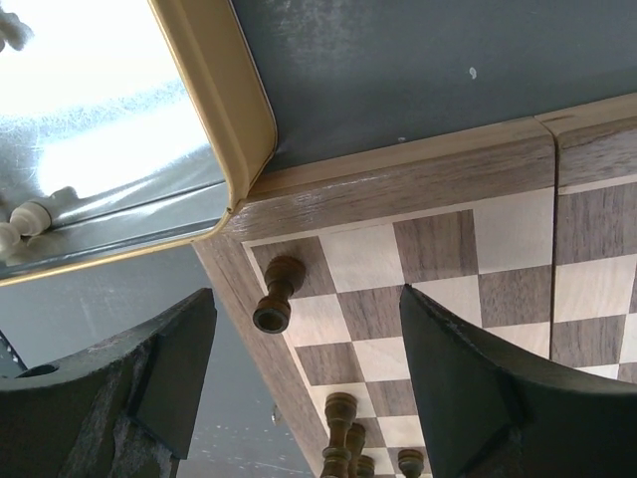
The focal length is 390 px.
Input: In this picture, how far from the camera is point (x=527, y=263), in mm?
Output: 152 mm
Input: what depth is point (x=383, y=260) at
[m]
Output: 0.160 m
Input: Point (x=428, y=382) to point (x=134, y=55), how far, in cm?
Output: 15.7 cm
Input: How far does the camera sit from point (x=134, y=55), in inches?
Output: 5.9 in
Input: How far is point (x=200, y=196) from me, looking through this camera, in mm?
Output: 173 mm
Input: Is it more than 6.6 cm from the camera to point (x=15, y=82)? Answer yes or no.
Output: yes
